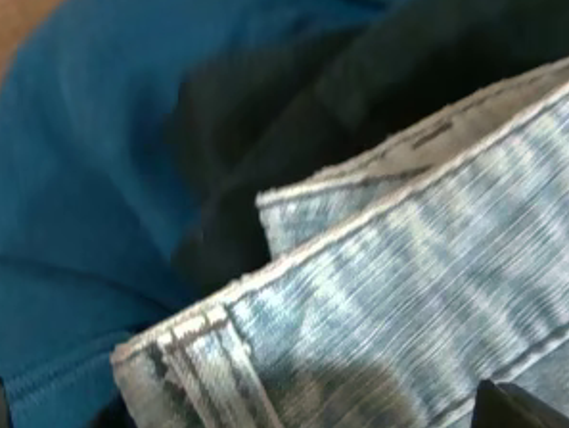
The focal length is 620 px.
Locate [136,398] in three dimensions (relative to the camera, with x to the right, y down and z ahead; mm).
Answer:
(-26, 32, 110)

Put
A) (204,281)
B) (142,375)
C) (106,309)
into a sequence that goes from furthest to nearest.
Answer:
(106,309) → (204,281) → (142,375)

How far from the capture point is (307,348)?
11.4 centimetres

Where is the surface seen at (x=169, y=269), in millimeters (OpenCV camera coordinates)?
(-32, 15, 173)

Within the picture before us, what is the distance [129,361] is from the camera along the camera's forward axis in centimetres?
11.0

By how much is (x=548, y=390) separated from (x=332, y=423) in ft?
0.138

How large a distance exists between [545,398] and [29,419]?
116 mm

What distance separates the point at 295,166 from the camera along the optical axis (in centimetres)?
15.3

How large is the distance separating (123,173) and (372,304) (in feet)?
0.286

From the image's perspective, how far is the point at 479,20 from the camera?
0.591 feet

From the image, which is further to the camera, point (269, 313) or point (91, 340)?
point (91, 340)

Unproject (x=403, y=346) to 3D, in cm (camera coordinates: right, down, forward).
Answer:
(2.2, 2.4, 11.7)

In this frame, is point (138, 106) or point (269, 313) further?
point (138, 106)

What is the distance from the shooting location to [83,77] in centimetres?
17.6

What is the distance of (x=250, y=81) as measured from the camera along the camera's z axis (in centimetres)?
17.1

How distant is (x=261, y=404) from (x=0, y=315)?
85 millimetres

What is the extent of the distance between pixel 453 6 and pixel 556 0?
33 millimetres

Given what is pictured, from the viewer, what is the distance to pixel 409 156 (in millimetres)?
135

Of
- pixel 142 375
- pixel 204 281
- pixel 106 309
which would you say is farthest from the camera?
pixel 106 309

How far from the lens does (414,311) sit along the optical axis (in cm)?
11.9

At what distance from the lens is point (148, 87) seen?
17.7 centimetres

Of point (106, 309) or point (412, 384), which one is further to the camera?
point (106, 309)

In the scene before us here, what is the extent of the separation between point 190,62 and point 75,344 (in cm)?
8.5
